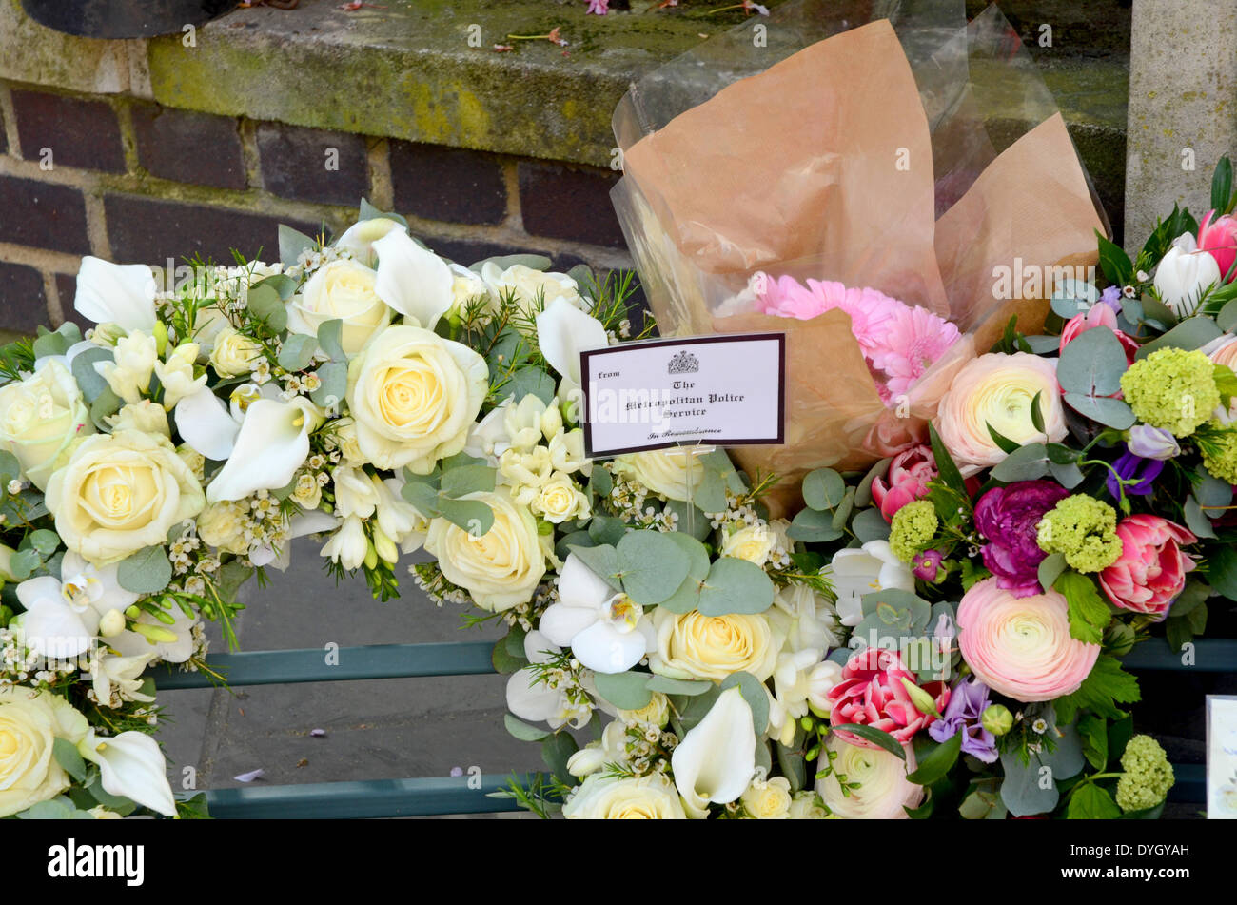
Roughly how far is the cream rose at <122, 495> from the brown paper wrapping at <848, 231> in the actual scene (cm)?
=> Somewhere around 46.2 centimeters.
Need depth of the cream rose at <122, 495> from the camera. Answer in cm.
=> Around 107.2 centimeters.
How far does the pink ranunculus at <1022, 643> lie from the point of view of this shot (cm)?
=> I'd say 104.8 centimeters.
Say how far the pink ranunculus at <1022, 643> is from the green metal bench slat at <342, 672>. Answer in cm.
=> It comes to 44.5 centimeters.
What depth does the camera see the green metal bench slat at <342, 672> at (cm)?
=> Somewhere near 123.0 centimeters.
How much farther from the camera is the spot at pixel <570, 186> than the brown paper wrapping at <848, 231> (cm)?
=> Something like 39.9 centimeters.
